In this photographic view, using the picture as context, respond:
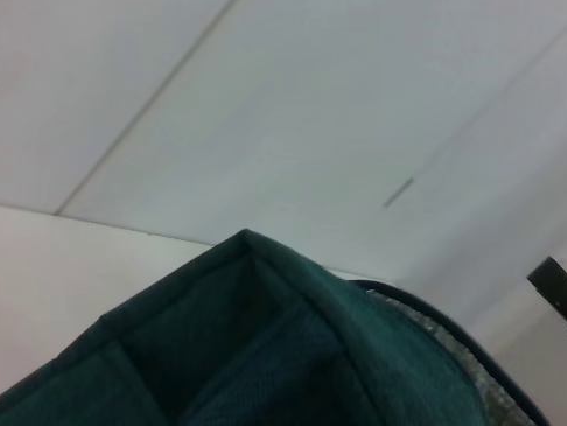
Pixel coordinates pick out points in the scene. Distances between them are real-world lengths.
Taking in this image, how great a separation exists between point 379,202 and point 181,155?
29.4 centimetres

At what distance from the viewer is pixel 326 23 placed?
491 mm

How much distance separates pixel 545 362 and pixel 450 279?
76.4 cm

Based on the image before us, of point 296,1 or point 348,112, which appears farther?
point 348,112

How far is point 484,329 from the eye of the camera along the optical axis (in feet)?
4.845

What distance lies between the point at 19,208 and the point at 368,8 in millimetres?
277

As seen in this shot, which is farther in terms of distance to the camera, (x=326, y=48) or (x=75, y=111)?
(x=326, y=48)

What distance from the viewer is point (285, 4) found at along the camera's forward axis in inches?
17.96

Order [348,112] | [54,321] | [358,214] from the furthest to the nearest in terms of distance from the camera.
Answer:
[358,214] → [348,112] → [54,321]

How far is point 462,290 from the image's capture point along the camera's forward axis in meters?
1.167

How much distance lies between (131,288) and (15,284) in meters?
0.101

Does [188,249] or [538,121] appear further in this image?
[538,121]

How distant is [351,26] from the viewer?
0.508m

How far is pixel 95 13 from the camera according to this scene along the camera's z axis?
0.388 metres

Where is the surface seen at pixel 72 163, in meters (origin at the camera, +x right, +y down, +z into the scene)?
(-0.139, -0.033, 0.469)

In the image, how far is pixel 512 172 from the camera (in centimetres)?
88.8

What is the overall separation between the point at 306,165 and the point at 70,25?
0.280 m

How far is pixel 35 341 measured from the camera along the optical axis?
400 mm

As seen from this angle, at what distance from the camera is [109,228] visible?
54.3 centimetres

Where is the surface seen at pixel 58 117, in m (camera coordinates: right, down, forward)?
(-0.137, -0.058, 0.431)

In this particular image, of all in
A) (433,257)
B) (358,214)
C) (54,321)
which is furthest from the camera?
(433,257)

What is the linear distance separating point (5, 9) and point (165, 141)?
0.161 meters

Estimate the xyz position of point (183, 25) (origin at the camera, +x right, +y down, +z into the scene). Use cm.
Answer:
(-6.0, -11.3, 42.6)
